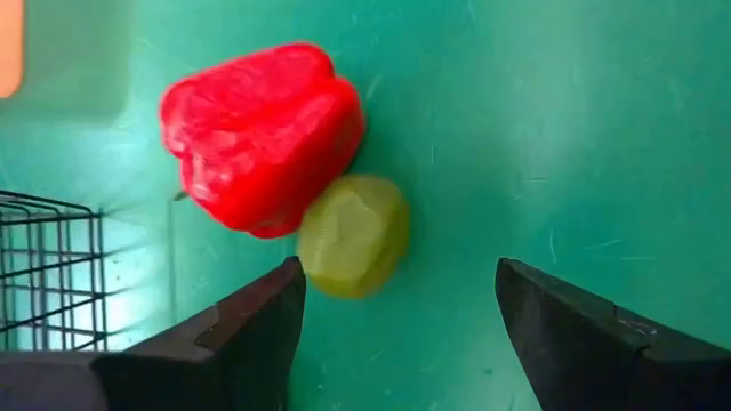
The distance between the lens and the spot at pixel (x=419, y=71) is 16.4 centimeters.
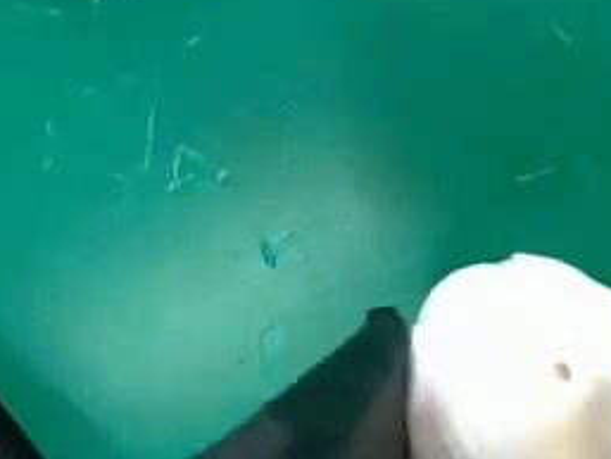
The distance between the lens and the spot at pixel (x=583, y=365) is 9.1 centimeters.
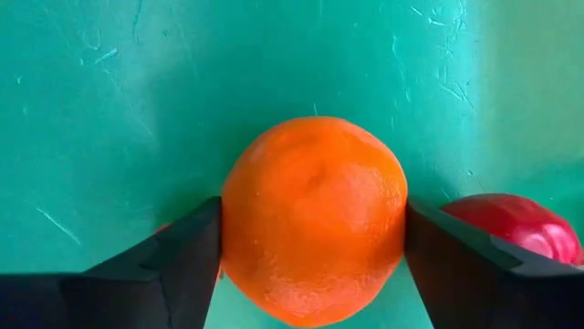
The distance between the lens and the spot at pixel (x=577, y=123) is 18.6 centimeters.
